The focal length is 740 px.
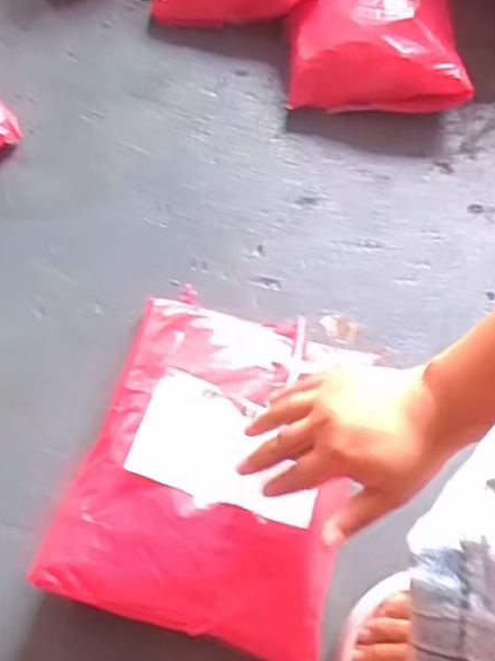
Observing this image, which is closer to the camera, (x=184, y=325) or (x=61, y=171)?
(x=184, y=325)

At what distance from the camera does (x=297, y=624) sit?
1.639 ft

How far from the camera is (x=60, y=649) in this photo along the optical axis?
0.507 metres

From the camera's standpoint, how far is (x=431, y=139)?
0.721 m

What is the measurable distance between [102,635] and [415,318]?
1.124 ft

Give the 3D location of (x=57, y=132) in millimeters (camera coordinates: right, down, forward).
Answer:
(-183, -191, 714)

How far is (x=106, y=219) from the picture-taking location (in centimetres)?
67.0

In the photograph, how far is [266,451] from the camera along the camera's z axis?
0.492 meters

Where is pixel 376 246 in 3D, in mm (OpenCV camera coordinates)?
(117, -76, 665)

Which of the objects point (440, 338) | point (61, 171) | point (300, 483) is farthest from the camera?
point (61, 171)

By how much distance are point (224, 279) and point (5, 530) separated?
0.853 feet

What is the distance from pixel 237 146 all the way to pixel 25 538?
1.300ft

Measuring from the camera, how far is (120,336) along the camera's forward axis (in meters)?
0.621

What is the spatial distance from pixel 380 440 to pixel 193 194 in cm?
33.5

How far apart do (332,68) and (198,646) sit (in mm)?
525

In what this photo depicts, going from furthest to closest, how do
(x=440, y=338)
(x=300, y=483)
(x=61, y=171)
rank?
(x=61, y=171)
(x=440, y=338)
(x=300, y=483)

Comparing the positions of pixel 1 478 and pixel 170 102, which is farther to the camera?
pixel 170 102

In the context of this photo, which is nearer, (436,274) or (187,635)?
(187,635)

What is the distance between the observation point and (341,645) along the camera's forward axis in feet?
1.653

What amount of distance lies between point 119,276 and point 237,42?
305 mm

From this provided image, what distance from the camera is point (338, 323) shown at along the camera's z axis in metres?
0.629

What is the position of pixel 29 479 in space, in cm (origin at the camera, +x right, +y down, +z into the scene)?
(-15.9, 10.9, 56.3)

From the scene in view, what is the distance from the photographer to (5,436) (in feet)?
1.872
